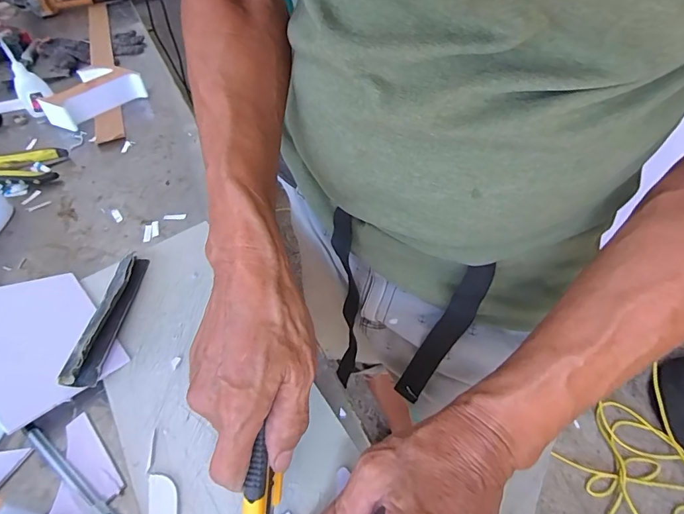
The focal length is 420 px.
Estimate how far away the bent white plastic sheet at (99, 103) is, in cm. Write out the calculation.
Opposite edges: (46, 117), (138, 73)
Actual size ~ 15.6 cm
Size in pixels = sqrt((138 - 46)**2 + (117 - 73)**2) = 102 px
Depth = focal length * actual size / size in pixels = 420 * 15.6 / 102 = 64.2 cm
